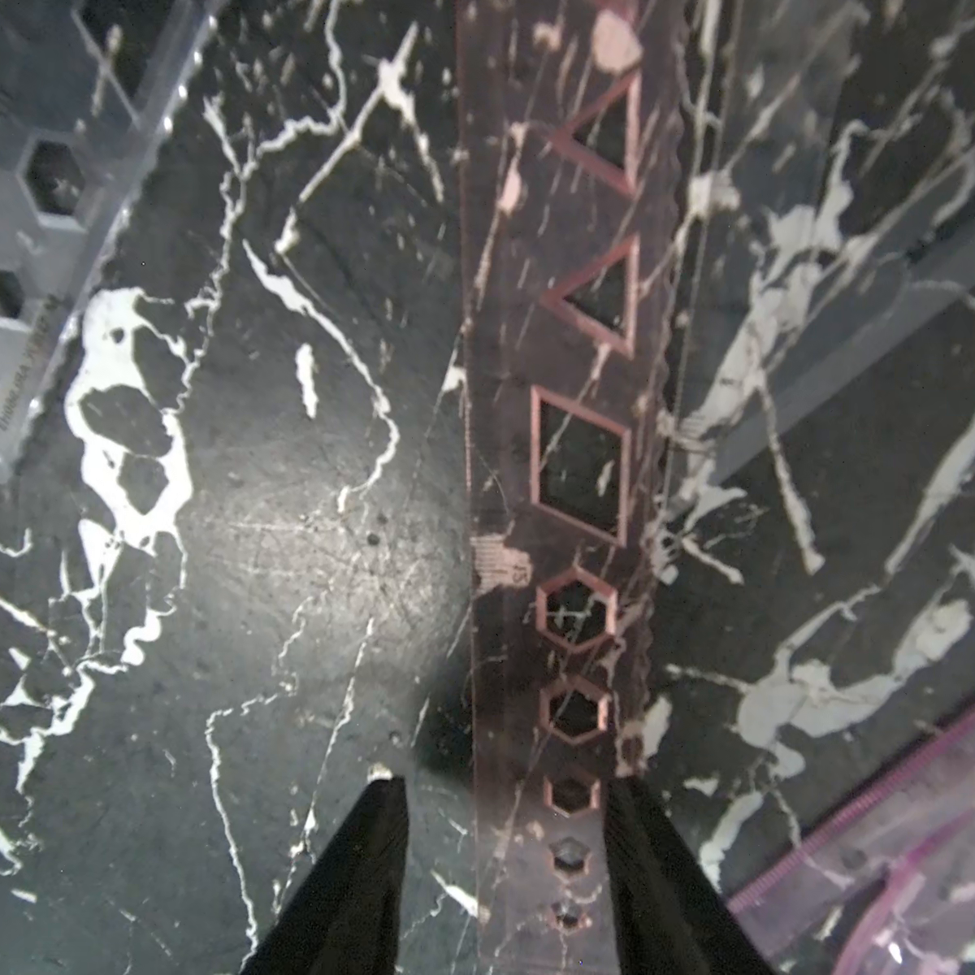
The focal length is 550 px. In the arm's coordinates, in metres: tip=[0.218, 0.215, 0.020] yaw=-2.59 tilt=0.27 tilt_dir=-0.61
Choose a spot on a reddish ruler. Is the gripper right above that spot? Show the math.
Reddish ruler: pixel (560, 405)
Where the gripper would land: (541, 759)
Gap right in the image ≈ 0.002 m
Gap up in the image ≈ 0.064 m
Image right, in the arm's axes = (cos(yaw), sin(yaw)) = (cos(-2.59), sin(-2.59)) = (-0.852, -0.524)
Image up, in the arm's axes = (-sin(yaw), cos(yaw)) = (0.524, -0.852)
Move = gap right * image right + gap up * image up = 0.002 * (-0.852, -0.524) + 0.064 * (0.524, -0.852) = (0.032, -0.056) m
Goal = tip + move = (0.218, 0.215) + (0.032, -0.056) = (0.250, 0.159) m
Length of the move = sqrt(0.032^2 + (-0.056)^2) = 0.064 m
Lined up (within 0.02 m)? 0.064 >= 0.02, so no
